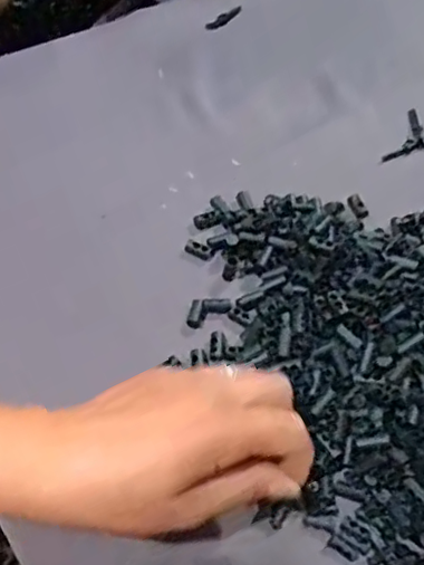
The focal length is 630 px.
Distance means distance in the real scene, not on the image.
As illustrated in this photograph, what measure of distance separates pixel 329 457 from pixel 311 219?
0.582 feet

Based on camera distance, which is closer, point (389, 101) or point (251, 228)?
point (251, 228)

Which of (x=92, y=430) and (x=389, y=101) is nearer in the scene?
(x=92, y=430)

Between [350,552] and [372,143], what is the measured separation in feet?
1.098

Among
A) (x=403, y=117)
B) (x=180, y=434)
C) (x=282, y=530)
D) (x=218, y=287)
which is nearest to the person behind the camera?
(x=180, y=434)

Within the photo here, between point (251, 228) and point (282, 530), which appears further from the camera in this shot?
point (251, 228)

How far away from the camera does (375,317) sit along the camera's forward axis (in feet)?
1.355

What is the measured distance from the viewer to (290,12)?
646 mm

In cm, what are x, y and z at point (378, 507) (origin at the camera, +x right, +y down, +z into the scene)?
(9.3, 12.6, 35.4)

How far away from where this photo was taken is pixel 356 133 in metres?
0.557

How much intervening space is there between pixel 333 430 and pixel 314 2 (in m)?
0.458

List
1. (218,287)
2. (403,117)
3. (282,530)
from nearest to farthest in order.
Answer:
(282,530)
(218,287)
(403,117)

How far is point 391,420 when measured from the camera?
371 millimetres

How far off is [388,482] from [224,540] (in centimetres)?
9.8

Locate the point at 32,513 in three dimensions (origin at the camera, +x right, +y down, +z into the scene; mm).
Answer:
(-81, 105, 272)

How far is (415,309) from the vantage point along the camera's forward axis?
16.66 inches

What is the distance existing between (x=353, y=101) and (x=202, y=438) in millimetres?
401

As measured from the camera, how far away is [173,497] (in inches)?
10.58

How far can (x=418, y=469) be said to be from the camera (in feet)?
1.173

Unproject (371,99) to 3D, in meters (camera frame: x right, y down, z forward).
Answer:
(0.134, -0.153, 0.585)

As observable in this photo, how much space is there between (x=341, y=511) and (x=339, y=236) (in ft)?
0.628

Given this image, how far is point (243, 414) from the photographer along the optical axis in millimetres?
284

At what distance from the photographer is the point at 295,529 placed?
0.349 meters
